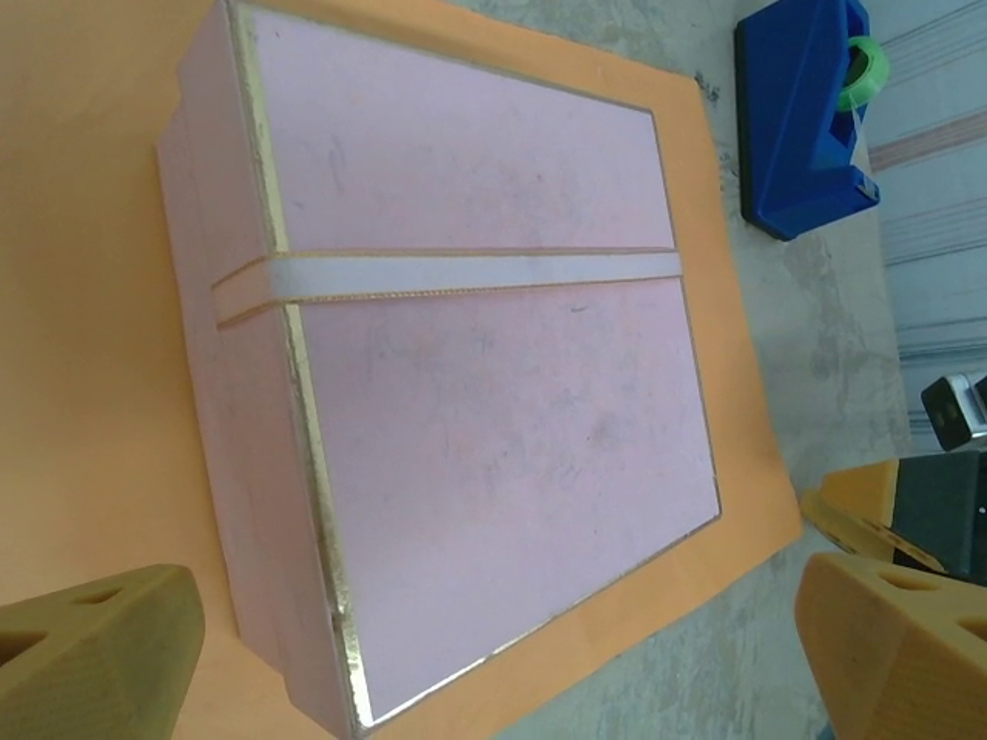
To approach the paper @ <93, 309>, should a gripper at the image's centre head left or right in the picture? left
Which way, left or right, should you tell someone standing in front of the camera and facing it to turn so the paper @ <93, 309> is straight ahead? right
